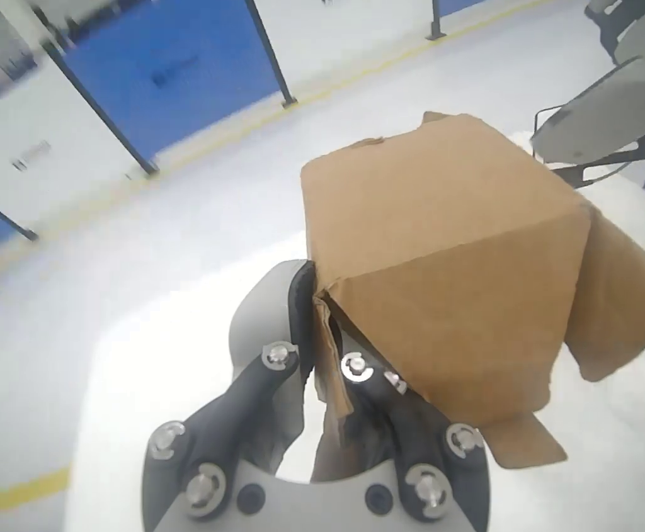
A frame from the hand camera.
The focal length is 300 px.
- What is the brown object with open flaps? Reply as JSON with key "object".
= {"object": "cardboard box"}
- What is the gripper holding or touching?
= The gripper is gripping the edge of a cardboard box.
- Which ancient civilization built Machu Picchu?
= The Inca
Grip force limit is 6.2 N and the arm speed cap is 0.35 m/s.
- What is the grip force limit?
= The grip force limit is 6.2 N.
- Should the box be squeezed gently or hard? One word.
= Gently
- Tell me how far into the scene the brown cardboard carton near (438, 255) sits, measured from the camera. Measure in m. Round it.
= 0.1
